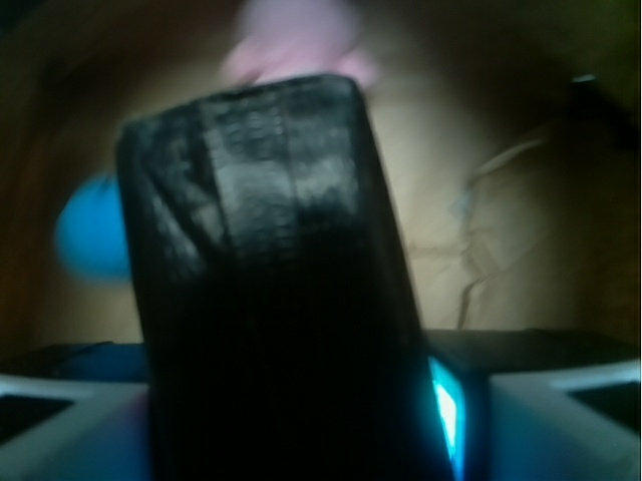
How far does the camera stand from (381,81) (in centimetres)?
15.0

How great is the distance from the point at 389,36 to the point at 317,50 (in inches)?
1.33

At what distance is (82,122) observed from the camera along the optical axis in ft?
0.492

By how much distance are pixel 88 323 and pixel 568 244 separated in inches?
9.00

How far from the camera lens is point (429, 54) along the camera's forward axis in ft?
0.482

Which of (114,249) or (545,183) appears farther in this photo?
(545,183)

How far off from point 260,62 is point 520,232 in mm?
143

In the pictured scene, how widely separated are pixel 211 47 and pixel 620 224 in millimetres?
201

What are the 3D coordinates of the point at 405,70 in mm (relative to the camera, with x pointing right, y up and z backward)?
(47, 81, -149)

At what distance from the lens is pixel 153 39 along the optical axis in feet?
0.463

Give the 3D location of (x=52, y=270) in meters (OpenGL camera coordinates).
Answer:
(-0.120, -0.012, -0.151)

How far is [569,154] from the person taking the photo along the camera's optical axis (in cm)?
14.4

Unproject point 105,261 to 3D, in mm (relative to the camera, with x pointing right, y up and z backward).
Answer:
(-74, -6, -120)

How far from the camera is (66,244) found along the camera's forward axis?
0.117m

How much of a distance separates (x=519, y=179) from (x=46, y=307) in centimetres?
23.2

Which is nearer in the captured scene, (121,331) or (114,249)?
(114,249)

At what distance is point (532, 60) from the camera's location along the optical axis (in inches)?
5.48

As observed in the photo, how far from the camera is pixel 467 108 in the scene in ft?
0.491

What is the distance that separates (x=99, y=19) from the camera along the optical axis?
128mm

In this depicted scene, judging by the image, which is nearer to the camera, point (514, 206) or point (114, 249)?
point (114, 249)
